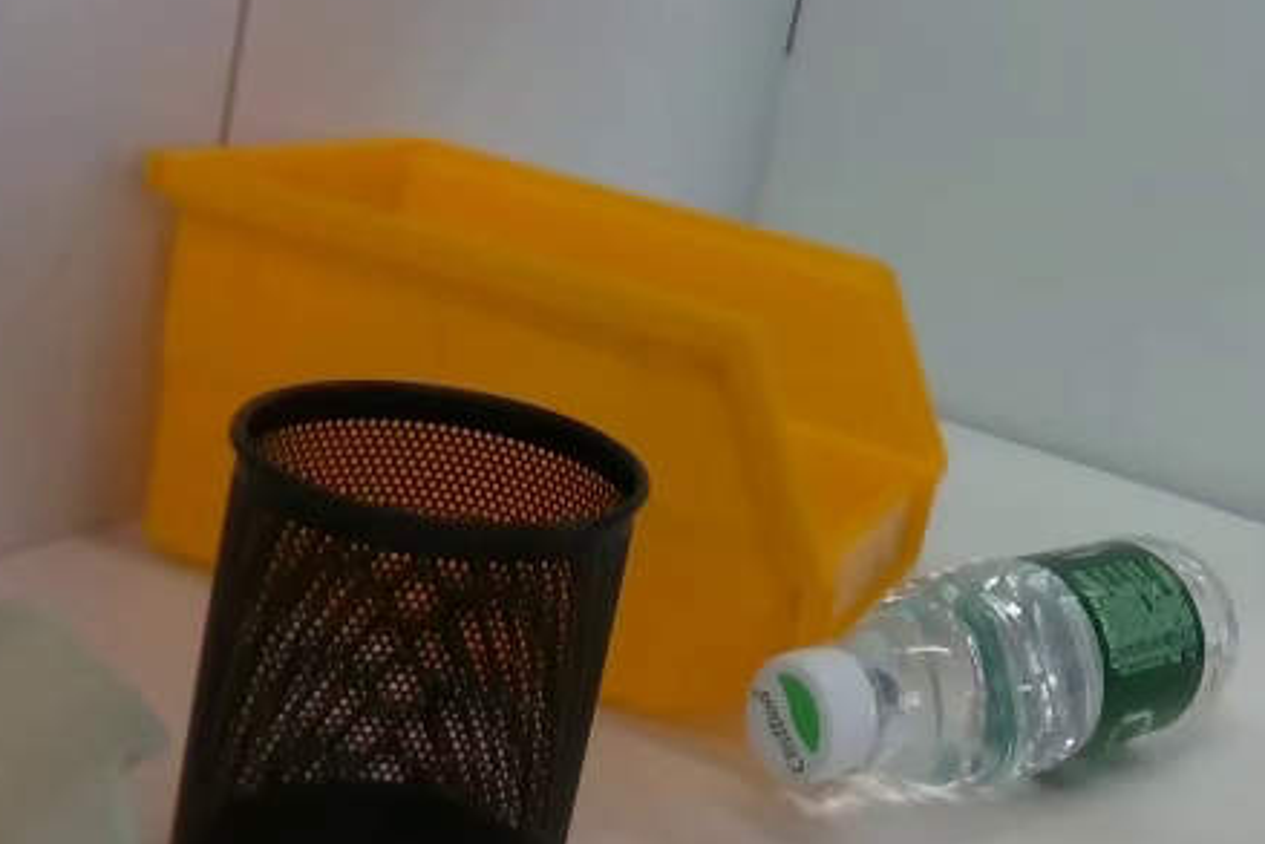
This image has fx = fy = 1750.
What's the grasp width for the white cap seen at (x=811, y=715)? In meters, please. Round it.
0.03 meters.

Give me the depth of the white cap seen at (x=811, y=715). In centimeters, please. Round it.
44 centimeters.

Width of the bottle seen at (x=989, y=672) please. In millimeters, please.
59 millimeters.

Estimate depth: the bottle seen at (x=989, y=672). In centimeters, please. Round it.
47 centimeters.

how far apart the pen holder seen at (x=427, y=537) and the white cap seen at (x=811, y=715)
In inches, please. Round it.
6 inches.

